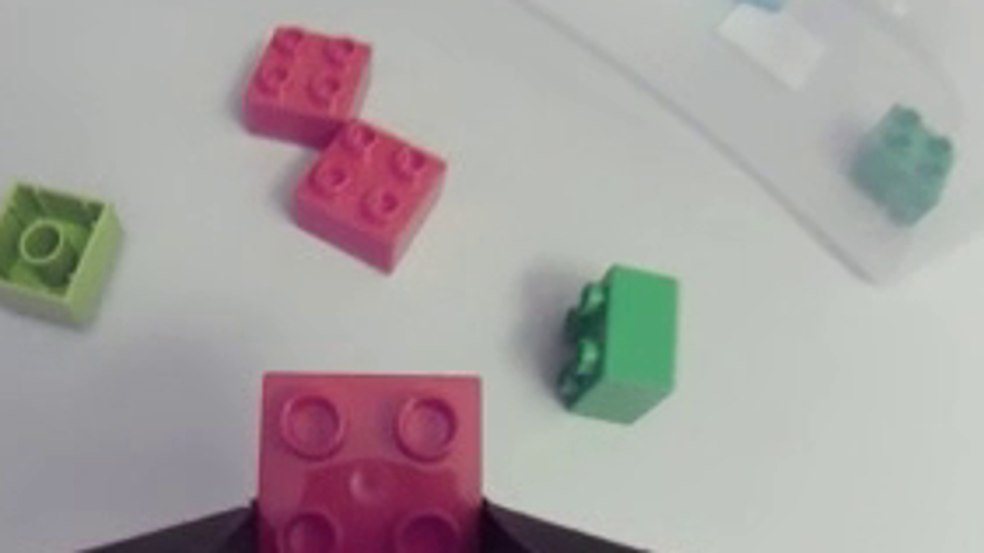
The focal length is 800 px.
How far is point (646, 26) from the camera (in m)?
0.248
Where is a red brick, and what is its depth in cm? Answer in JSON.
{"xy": [372, 474], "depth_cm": 10.4}
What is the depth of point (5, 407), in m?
0.204
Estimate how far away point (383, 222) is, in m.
0.211
